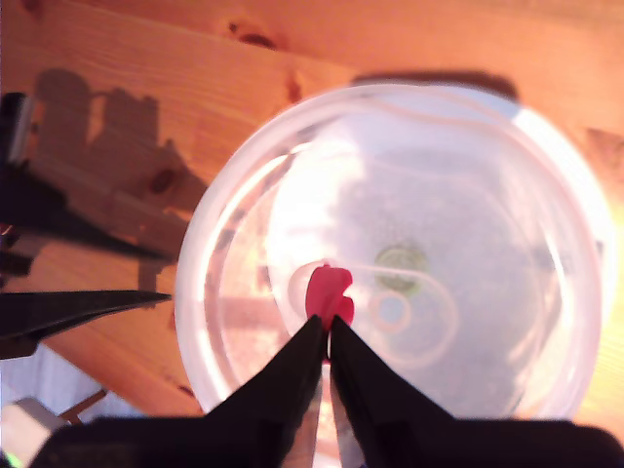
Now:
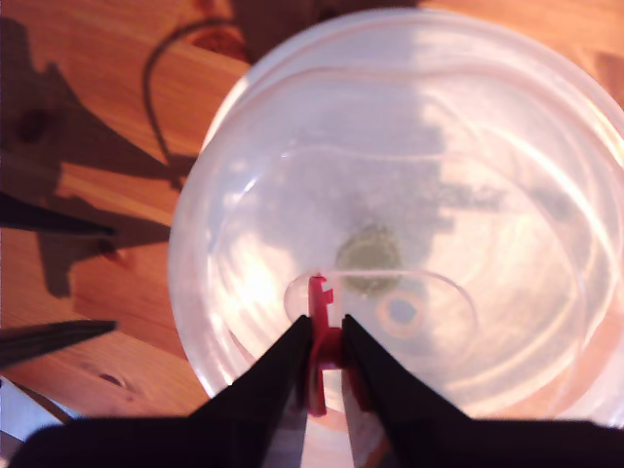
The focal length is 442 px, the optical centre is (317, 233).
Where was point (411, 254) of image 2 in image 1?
[441, 285]
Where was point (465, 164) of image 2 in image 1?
[484, 212]
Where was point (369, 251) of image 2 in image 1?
[406, 281]
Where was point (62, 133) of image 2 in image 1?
[182, 186]
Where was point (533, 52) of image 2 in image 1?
[533, 127]
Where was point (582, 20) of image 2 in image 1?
[573, 105]
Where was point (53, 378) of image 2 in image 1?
[140, 389]
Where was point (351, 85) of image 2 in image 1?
[395, 151]
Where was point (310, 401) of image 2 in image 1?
on the gripper
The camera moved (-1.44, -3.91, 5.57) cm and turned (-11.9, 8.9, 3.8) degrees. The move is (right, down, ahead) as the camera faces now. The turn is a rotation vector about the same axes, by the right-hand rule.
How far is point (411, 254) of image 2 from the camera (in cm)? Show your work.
In image 1: (441, 285)
Lens distortion: small
With the camera's turn undone = (441, 285) rotated by (11.9, -8.9, -3.8) degrees = (369, 187)
Parallax in y = 187 - 254 = -67 px
Pixels from centre = 187 - 233 = -46 px
Depth = (focal length × move down - pixels from centre × move ahead) / parallax = (442 × (-3.91) - (-46) × 5.57) / (-67) = (-1728.22 - (-256.22)) / (-67) = -1472 / (-67) = 22.0 cm
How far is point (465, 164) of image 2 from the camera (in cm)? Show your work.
In image 1: (484, 212)
Lens distortion: small
With the camera's turn undone = (484, 212) rotated by (11.9, -8.9, -3.8) degrees = (409, 112)
Parallax in x = 409 - 465 = -56 px
Pixels from centre = 409 - 317 = 92 px
Depth = (focal length × move right - pixels from centre × move ahead) / parallax = (442 × (-1.44) - 92 × 5.57) / (-56) = (-636.48 - 512.44) / (-56) = -1148.92 / (-56) = 20.5 cm
